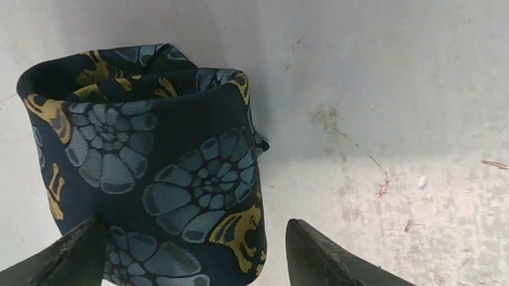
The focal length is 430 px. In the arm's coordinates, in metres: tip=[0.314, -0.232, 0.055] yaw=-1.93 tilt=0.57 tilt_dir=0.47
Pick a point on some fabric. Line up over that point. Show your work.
Fabric: pixel (151, 145)
Spot straight below the gripper: (195, 227)
Offset right in the picture ≈ -0.006 m
Offset up in the picture ≈ 0.037 m
Picture right, in the arm's axes = (cos(yaw), sin(yaw)) = (cos(-1.93), sin(-1.93)) = (-0.352, -0.936)
Picture up, in the arm's axes = (-sin(yaw), cos(yaw)) = (0.936, -0.352)
Move = offset right × picture right + offset up × picture up = -0.006 × (-0.352, -0.936) + 0.037 × (0.936, -0.352) = (0.037, -0.007) m
Target = tip + move = (0.314, -0.232) + (0.037, -0.007) = (0.351, -0.239) m
Length of the move = √(0.037² + (-0.007)²) = 0.038 m
Lined up before the move (within 0.02 m)? 0.038 ≥ 0.02, so no
